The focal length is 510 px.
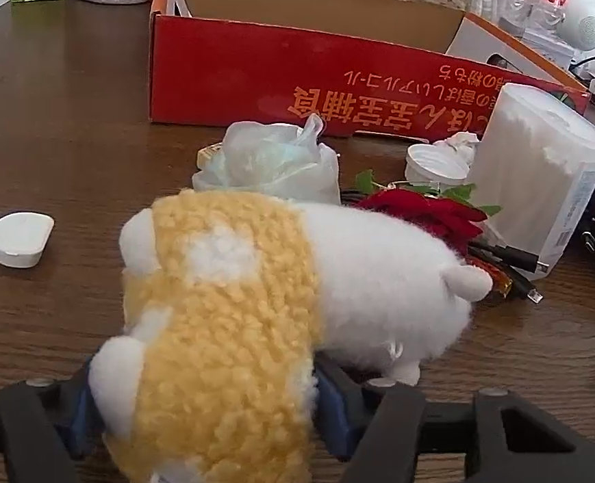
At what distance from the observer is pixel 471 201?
0.26 metres

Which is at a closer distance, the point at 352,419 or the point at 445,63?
the point at 352,419

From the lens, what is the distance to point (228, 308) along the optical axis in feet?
0.39

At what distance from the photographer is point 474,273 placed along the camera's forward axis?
0.508ft

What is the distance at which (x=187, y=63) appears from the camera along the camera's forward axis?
0.922 ft

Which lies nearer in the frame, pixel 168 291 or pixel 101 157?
pixel 168 291

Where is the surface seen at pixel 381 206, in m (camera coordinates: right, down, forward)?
(0.035, -0.014, 0.210)

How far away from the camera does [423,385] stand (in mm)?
186

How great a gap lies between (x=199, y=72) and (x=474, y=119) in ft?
0.62

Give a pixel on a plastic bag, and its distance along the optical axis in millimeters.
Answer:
[272,167], 185 millimeters

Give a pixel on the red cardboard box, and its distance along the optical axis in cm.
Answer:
[327,85], 30.4 cm

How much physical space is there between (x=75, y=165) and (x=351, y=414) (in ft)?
0.70

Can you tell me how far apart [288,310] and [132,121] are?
0.735 feet

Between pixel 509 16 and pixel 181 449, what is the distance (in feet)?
2.17

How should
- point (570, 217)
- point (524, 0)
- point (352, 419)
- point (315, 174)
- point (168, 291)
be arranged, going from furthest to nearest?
point (524, 0), point (570, 217), point (315, 174), point (168, 291), point (352, 419)

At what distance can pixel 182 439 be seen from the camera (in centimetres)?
10.1

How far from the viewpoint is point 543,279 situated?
0.843ft

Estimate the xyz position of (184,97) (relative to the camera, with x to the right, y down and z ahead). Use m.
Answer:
(-0.067, -0.088, 0.296)

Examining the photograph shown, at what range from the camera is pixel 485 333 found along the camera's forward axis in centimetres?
21.5
